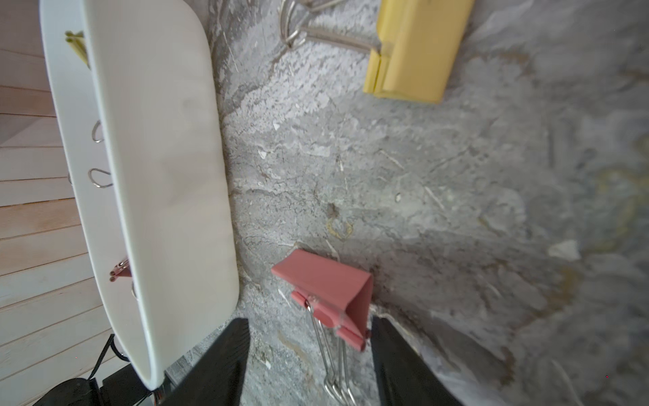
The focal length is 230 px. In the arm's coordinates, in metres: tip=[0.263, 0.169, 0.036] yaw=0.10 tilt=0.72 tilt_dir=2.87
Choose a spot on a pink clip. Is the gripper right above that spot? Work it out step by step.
Pink clip: at (326, 292)
Going straight down, the gripper lands at: (348, 295)
Error right in the picture ≈ 0.002 m
Error up in the picture ≈ 0.014 m
Picture right, in the arm's axes = (cos(yaw), sin(yaw)) = (cos(0.10), sin(0.10)) = (0.995, 0.100)
Picture up, in the arm's axes = (-sin(yaw), cos(yaw)) = (-0.100, 0.995)
Move = error right * picture right + error up * picture up = 0.002 * (0.995, 0.100) + 0.014 * (-0.100, 0.995) = (0.001, 0.014) m
Goal = tip + move = (0.263, 0.169) + (0.001, 0.014) = (0.264, 0.183) m
Length of the move = sqrt(0.001^2 + 0.014^2) = 0.014 m
Lined up (within 0.02 m)? 0.014 < 0.02, so yes
